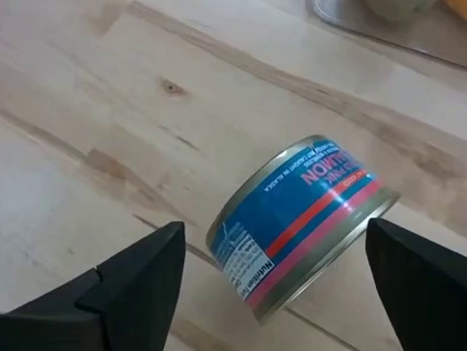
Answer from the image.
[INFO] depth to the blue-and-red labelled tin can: 13.3 cm
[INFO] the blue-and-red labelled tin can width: 4.3 cm
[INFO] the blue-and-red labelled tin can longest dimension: 7.2 cm
